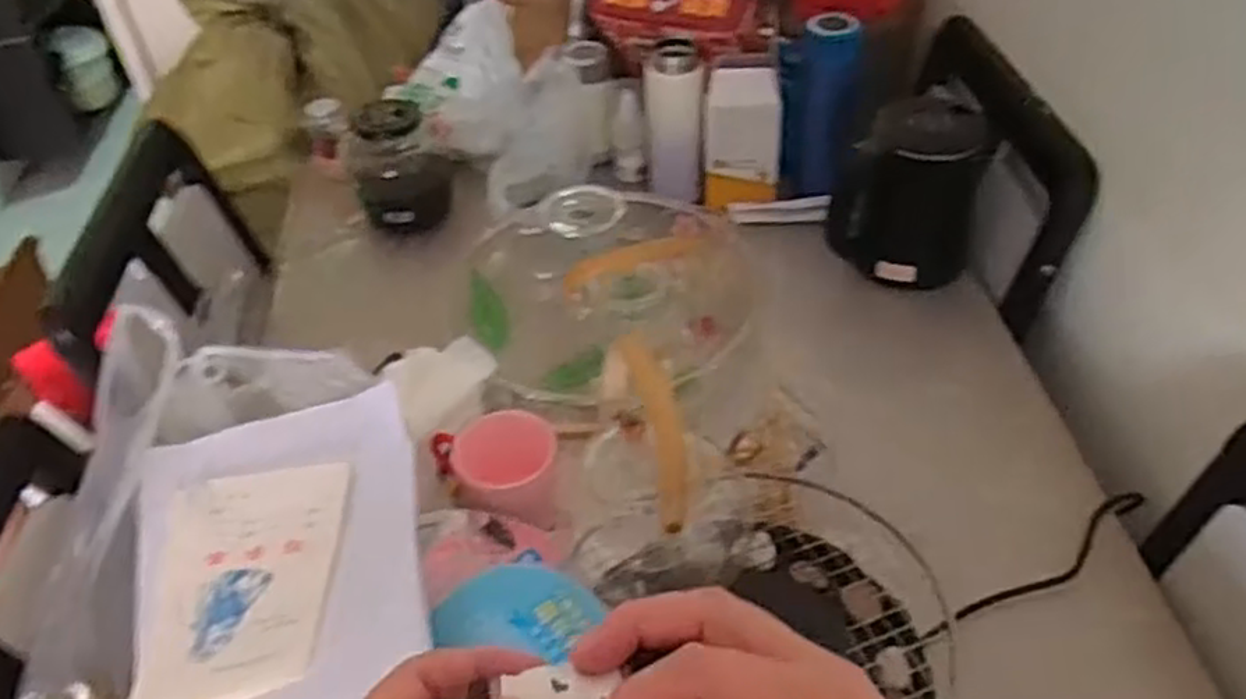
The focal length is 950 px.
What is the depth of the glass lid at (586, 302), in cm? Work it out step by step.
Endpoints: (467, 294), (751, 294)
Actual size ~ 29.7 cm
Size in pixels = 751 - 467 = 284 px
Depth = focal length * actual size / size in pixels = 950 * 29.7 / 284 = 99.3 cm
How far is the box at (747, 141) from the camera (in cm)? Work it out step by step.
Endpoints: (742, 57), (742, 202)
Actual size ~ 16.8 cm
Size in pixels = 202 - 57 = 145 px
Depth = focal length * actual size / size in pixels = 950 * 16.8 / 145 = 110.1 cm
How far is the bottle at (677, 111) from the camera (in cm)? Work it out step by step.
Endpoints: (675, 39), (668, 198)
Actual size ~ 18.9 cm
Size in pixels = sqrt((675 - 668)**2 + (198 - 39)**2) = 159 px
Depth = focal length * actual size / size in pixels = 950 * 18.9 / 159 = 112.9 cm
